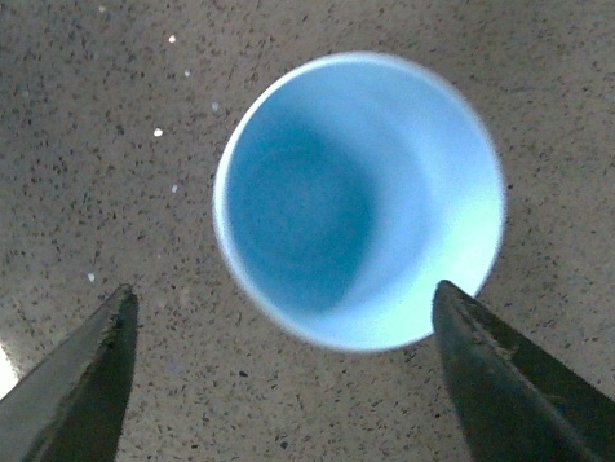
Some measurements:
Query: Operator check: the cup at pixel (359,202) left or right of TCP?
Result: The cup at pixel (359,202)? right.
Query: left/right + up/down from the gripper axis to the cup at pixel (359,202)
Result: Move the gripper 1.7 inches right and 2.1 inches down.
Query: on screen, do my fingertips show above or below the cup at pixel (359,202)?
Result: The fingertips appear below the cup at pixel (359,202) in the picture.
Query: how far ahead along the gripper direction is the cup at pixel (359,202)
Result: Approximately 4.6 inches.
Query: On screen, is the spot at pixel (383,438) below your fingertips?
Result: Yes.
